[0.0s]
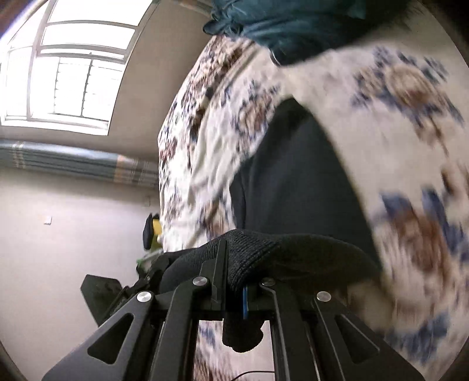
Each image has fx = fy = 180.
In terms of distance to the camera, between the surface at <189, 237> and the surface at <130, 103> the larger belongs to the surface at <130, 103>.
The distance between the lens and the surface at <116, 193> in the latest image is 161.2 centimeters.
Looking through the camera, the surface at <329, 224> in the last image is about 28.5 centimeters away.
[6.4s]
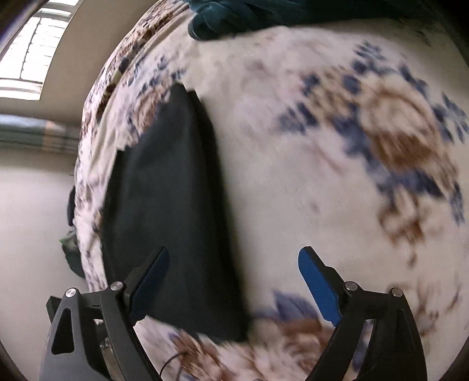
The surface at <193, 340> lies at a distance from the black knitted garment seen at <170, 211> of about 21.9 centimeters.
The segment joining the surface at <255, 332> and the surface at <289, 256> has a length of 11.2 centimeters.
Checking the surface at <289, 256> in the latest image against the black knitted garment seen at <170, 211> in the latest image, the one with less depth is the surface at <289, 256> in the latest image.
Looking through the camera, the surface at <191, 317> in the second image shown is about 18.7 centimeters away.
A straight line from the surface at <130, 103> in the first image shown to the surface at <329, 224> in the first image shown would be 143.3 centimeters long.
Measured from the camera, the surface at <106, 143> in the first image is 122.8 centimeters away.
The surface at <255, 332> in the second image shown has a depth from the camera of 18.2 centimeters.
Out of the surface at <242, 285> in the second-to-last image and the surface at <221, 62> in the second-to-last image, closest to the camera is the surface at <242, 285> in the second-to-last image.
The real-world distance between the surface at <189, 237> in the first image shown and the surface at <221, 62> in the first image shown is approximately 78.1 centimeters.
